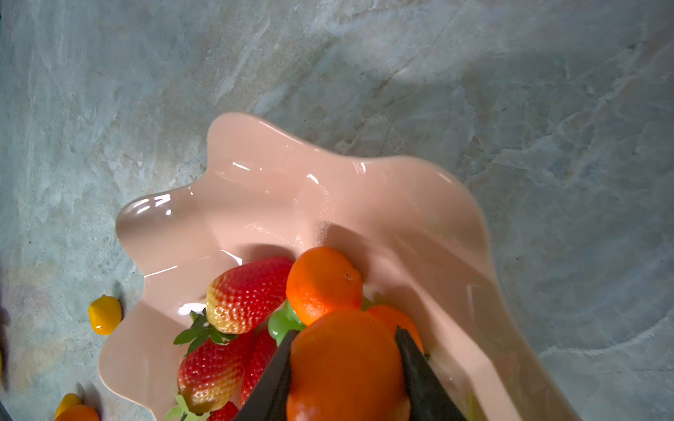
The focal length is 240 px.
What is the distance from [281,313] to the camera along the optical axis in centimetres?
14.4

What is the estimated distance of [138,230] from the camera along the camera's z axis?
0.492ft

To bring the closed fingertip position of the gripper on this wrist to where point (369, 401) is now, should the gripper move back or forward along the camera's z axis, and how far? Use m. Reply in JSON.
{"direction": "back", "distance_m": 0.030}

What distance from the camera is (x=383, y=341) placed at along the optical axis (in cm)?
7.5

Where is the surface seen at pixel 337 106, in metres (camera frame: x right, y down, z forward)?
(-0.003, -0.064, 0.160)

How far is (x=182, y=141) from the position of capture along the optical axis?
215mm

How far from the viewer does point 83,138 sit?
0.28 metres

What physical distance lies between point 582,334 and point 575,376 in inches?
0.80

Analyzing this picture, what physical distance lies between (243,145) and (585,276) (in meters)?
0.18

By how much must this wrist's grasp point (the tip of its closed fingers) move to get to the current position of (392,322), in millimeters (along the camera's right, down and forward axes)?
(22, -2, 14)

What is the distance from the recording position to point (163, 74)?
22.2 centimetres

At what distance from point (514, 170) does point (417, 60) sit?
0.08 m

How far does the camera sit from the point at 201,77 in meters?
0.20

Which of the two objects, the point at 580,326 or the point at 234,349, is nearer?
the point at 580,326

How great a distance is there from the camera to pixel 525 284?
12.5 centimetres

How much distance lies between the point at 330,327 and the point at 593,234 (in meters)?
0.13

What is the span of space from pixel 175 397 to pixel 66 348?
0.28 metres

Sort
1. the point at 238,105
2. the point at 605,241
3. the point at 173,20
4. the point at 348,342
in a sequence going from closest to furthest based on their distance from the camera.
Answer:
the point at 348,342
the point at 605,241
the point at 238,105
the point at 173,20

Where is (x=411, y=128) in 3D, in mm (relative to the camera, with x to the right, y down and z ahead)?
(41, -45, 143)

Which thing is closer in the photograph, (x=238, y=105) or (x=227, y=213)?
(x=227, y=213)

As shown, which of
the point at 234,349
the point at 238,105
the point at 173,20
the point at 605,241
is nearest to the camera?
the point at 605,241

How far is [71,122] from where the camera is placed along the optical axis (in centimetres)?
28.4

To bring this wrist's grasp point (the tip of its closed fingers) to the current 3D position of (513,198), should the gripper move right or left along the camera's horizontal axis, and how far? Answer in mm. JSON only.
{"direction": "right", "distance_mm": 90}

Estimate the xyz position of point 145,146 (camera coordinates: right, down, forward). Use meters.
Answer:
(-0.196, -0.057, 0.234)

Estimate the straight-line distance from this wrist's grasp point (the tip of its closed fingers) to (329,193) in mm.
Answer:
65

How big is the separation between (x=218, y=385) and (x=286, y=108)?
0.586ft
